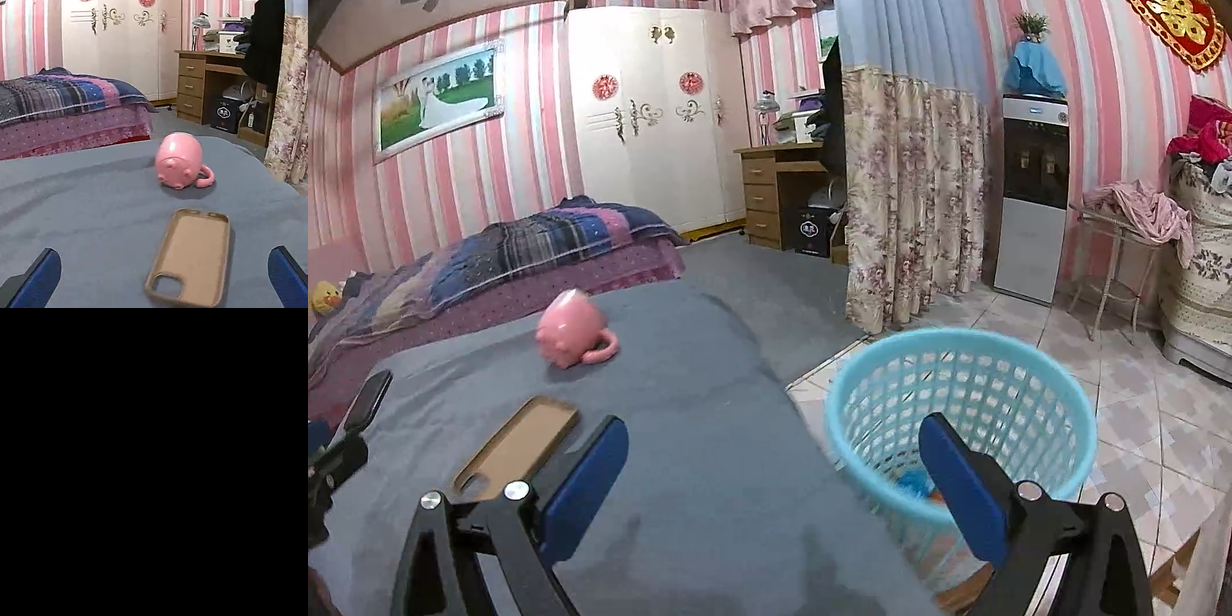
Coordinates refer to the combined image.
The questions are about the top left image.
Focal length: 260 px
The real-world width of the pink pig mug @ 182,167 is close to 7.9 cm.
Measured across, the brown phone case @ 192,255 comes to 8.0 cm.
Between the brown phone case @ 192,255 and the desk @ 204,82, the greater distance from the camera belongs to the desk.
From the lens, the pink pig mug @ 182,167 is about 37.9 cm away.
